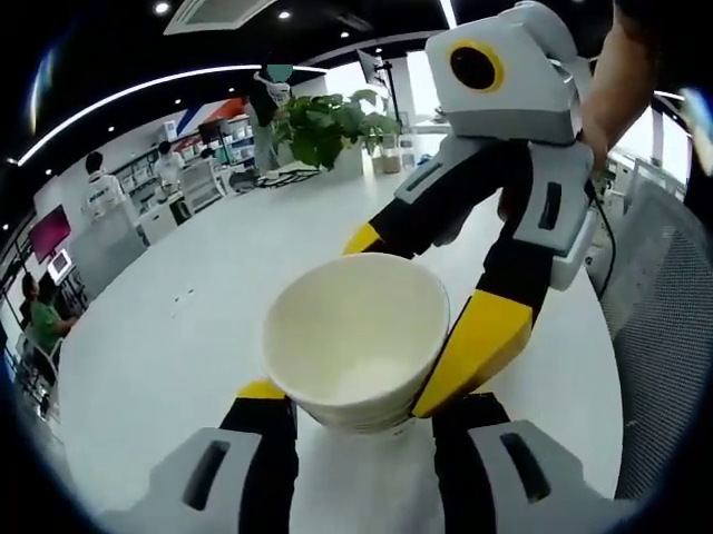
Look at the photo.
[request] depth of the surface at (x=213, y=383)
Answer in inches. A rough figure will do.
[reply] 7 in
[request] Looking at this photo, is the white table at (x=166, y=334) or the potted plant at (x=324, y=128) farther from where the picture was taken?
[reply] The potted plant
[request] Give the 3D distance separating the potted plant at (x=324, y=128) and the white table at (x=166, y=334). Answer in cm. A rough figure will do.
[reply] 58 cm
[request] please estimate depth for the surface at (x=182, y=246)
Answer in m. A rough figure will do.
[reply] 0.53 m
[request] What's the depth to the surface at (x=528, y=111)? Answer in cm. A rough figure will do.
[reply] 7 cm
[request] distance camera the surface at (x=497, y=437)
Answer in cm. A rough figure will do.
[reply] 5 cm
